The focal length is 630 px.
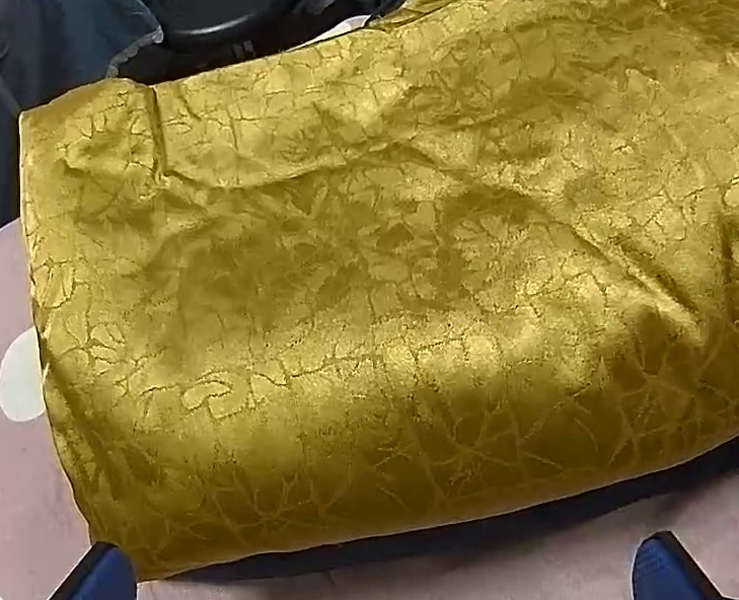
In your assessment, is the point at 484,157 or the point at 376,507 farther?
the point at 484,157

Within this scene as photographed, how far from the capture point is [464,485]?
182 mm

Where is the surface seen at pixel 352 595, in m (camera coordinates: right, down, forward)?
(-0.009, 0.148, 0.288)

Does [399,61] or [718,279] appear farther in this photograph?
[399,61]

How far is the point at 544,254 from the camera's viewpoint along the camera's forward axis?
19.6 cm

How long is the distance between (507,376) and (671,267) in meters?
0.066

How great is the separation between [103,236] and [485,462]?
15.1 cm

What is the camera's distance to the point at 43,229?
205mm

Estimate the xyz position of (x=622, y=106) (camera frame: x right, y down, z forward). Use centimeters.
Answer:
(9.2, -7.3, 20.8)

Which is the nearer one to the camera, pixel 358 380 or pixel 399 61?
pixel 358 380

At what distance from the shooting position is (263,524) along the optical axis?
0.179 meters

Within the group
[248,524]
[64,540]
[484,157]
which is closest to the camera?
[248,524]

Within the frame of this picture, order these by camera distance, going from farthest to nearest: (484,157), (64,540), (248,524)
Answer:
(64,540), (484,157), (248,524)

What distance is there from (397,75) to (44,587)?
338 mm

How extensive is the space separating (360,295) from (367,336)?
0.051 ft

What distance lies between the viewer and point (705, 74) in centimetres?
19.9

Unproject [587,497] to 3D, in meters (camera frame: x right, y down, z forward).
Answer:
(0.112, 0.099, 0.293)

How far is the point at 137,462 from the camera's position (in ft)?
0.585

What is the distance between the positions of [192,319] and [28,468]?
0.801ft

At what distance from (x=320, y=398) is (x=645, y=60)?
6.85 inches

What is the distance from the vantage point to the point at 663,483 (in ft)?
0.933

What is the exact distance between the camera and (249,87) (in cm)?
25.6

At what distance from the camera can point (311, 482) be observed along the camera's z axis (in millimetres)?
176
